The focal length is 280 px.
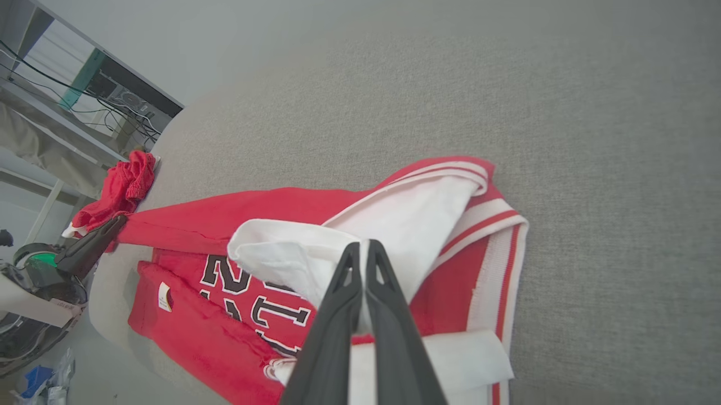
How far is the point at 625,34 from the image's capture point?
16.1 centimetres

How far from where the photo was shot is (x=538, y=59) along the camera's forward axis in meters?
0.184

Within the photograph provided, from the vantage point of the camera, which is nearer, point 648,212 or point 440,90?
point 648,212

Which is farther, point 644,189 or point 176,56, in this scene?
point 176,56

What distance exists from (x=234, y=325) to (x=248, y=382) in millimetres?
48

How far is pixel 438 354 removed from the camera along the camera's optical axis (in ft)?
0.462

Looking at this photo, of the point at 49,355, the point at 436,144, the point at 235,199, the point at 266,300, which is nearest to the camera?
the point at 436,144

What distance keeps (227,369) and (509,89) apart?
11.74 inches

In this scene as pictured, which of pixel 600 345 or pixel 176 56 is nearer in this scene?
pixel 600 345

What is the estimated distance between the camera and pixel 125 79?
127.2 centimetres

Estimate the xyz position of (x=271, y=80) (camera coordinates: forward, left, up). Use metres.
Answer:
(0.393, 0.127, 0.206)

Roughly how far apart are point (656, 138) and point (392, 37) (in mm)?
241

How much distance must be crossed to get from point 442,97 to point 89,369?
75.67 inches

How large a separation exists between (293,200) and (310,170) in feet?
0.141

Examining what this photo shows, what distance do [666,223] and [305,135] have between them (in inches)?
10.57

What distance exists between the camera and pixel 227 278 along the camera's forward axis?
0.266m

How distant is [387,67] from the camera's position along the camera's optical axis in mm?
261

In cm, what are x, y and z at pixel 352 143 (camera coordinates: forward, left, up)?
(24.1, 0.7, 7.1)

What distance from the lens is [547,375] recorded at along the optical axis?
0.129 m

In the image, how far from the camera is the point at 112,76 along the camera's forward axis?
4.042ft

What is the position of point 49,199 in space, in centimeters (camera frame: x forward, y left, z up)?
(185.4, 217.1, 17.9)

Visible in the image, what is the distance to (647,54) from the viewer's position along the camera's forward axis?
0.150m

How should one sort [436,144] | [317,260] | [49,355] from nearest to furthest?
1. [317,260]
2. [436,144]
3. [49,355]
